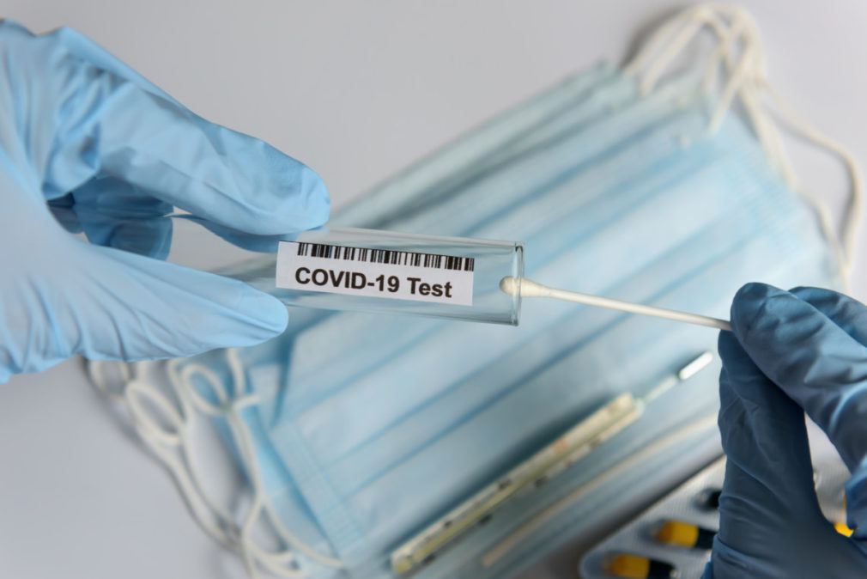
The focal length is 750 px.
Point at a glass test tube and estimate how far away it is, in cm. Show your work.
Position in the image: (330, 263)
Endpoints: (57, 215), (518, 295)
Span in the image = √((518 - 57)² + (295 - 215)²) = 468 px
Actual span ≈ 10.3 cm
Depth = focal length · actual span / span in the image = 750 · 10.3 / 468 = 16.5 cm
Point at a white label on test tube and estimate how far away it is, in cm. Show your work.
Position in the image: (373, 272)
Endpoints: (276, 264), (470, 281)
Span in the image = √((470 - 276)² + (281 - 264)²) = 195 px
Actual span ≈ 4.1 cm
Depth = focal length · actual span / span in the image = 750 · 4.1 / 195 = 15.8 cm
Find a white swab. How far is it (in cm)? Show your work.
Position in the image: (605, 302)
Endpoints: (500, 283), (730, 326)
Span in the image = √((730 - 500)² + (326 - 283)²) = 234 px
Actual span ≈ 5.1 cm
Depth = focal length · actual span / span in the image = 750 · 5.1 / 234 = 16.3 cm
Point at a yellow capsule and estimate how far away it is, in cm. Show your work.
Position in the image: (684, 534)
Endpoints: (657, 530), (712, 539)
Span in the image = √((712 - 657)² + (539 - 530)²) = 56 px
Actual span ≈ 1.6 cm
Depth = focal length · actual span / span in the image = 750 · 1.6 / 56 = 21.4 cm
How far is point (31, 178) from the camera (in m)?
0.156
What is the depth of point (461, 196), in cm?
22.2
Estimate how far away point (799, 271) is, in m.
0.222
